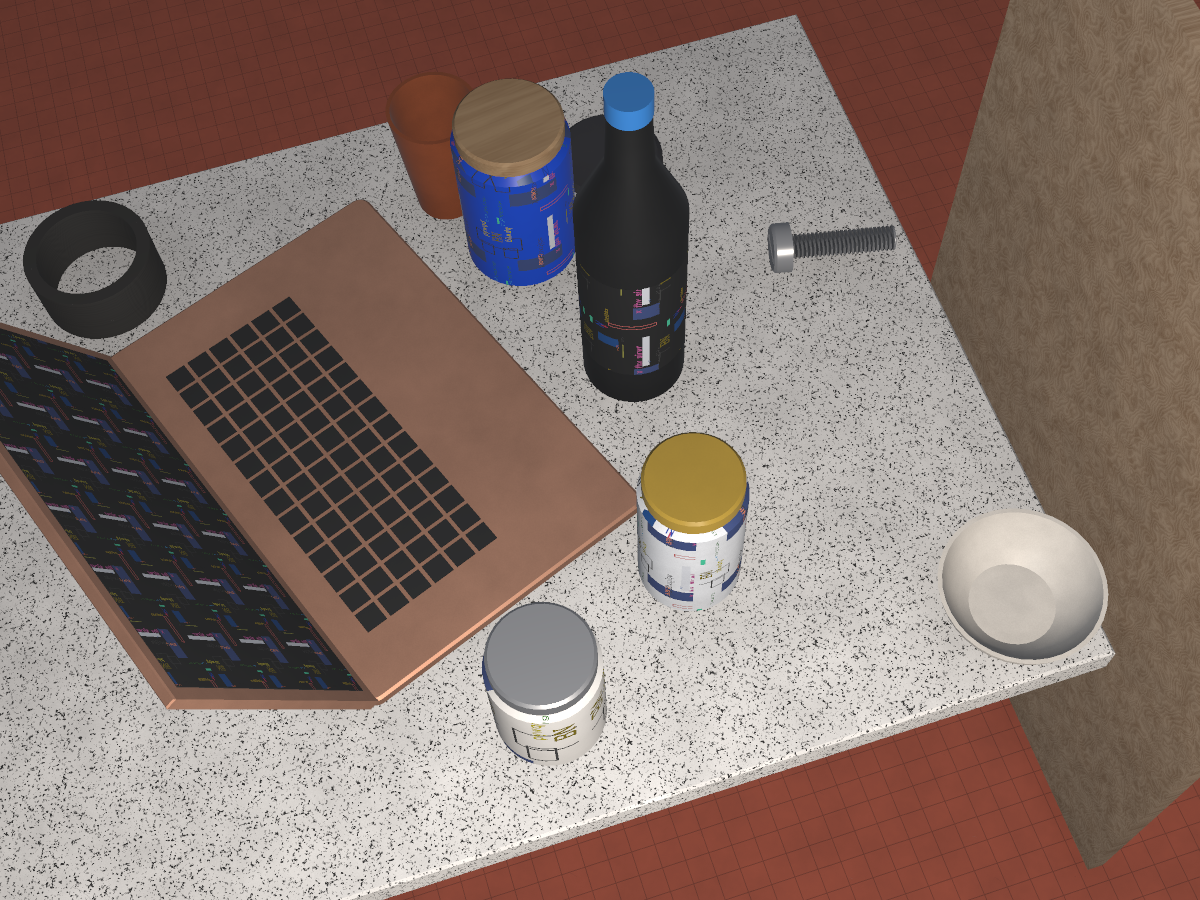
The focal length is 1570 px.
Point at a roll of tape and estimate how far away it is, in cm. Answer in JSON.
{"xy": [83, 238], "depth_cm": 122.6}
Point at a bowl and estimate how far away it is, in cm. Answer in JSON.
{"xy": [1022, 586], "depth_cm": 108.3}
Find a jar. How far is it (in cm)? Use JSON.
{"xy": [545, 683], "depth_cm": 94.4}
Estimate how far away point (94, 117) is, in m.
2.465
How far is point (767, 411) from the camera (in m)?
1.158
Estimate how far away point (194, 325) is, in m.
1.193
